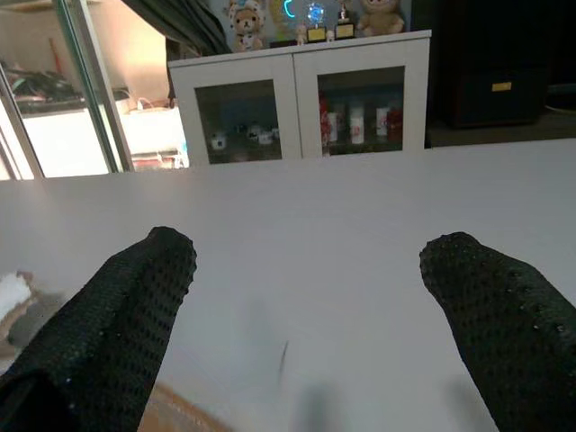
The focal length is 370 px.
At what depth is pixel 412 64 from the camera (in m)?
0.917

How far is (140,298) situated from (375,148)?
3.404 feet

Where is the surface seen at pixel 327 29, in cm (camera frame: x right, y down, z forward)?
(12.7, -57.5, 113.3)

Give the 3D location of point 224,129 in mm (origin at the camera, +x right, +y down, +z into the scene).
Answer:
(-189, -250, 1096)

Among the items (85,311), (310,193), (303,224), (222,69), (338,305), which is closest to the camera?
(85,311)

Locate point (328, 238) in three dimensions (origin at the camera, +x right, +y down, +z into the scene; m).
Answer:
(0.039, 0.025, 0.342)

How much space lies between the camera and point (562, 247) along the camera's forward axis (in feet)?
0.912

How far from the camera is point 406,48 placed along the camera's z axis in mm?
902

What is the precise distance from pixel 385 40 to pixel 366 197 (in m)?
0.651

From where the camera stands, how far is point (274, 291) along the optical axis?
0.901 ft

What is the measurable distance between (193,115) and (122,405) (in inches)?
41.56

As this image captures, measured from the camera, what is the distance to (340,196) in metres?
0.432

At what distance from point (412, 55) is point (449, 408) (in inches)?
36.10

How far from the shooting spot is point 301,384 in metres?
0.195

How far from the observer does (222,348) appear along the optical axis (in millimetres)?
226

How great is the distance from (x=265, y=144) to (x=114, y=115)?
2.592 ft

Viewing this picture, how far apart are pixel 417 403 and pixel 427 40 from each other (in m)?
0.927

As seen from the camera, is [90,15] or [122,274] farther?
[90,15]

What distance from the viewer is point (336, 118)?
40.90 inches

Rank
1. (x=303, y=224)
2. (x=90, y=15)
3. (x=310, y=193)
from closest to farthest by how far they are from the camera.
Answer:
(x=303, y=224) → (x=310, y=193) → (x=90, y=15)

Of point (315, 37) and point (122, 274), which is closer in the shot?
point (122, 274)

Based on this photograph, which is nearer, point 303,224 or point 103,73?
point 303,224

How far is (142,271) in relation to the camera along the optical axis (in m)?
0.075
